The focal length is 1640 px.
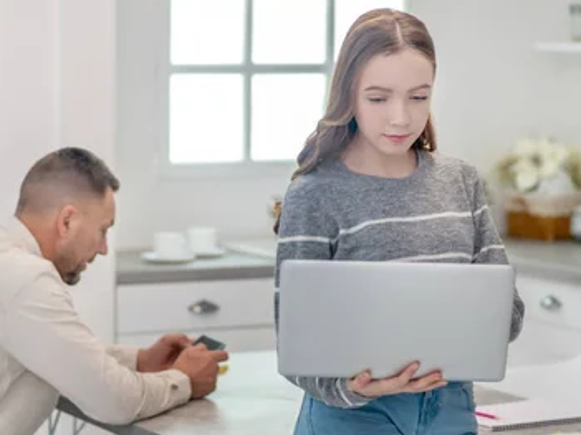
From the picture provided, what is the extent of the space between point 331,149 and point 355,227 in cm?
14

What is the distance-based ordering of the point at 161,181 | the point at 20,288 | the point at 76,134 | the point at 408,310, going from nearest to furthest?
the point at 408,310 → the point at 20,288 → the point at 76,134 → the point at 161,181

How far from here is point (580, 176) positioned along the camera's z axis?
550cm

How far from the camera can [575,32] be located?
543cm

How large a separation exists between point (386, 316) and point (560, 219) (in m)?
3.12

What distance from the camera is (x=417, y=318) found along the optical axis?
7.96 feet

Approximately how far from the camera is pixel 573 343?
483 centimetres

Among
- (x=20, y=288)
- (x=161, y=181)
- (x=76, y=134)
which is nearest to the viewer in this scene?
(x=20, y=288)

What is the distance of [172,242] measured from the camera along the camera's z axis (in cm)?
481

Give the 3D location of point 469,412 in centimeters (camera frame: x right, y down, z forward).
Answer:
(27, 30, 253)

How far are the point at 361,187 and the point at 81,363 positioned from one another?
83 cm

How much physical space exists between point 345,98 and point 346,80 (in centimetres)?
3

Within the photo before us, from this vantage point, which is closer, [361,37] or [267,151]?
[361,37]

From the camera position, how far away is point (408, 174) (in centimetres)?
262

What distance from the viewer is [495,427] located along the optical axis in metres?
2.97

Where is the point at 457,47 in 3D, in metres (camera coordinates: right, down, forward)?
(0.57, -0.58, 5.61)

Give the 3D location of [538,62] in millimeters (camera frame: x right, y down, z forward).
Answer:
(859, -539, 5723)

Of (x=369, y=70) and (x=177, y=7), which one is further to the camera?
(x=177, y=7)

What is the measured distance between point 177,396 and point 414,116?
94cm

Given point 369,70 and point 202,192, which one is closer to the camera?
point 369,70

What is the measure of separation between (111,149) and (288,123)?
109 cm

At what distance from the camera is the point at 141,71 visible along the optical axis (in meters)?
5.20

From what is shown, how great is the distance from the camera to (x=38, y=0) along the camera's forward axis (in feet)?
14.5
